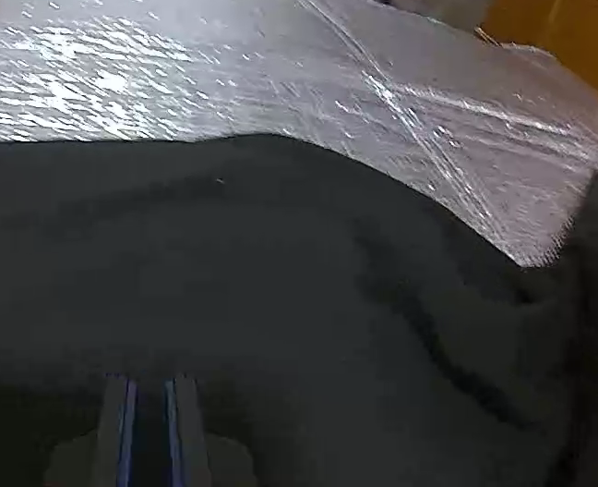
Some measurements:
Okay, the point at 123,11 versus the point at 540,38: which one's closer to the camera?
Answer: point at 123,11
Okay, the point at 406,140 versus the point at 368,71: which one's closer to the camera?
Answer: point at 406,140
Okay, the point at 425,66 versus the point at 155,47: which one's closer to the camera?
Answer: point at 155,47
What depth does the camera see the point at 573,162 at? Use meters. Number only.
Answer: 0.429
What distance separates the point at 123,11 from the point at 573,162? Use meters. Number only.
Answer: 0.384
